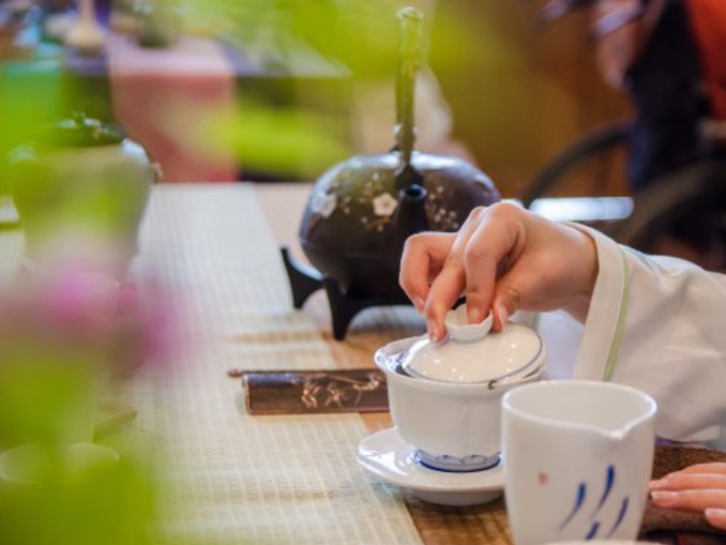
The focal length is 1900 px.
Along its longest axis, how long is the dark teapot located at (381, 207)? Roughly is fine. 0.3 m
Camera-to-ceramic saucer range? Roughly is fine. 1.3 m
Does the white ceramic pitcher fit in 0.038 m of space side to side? no
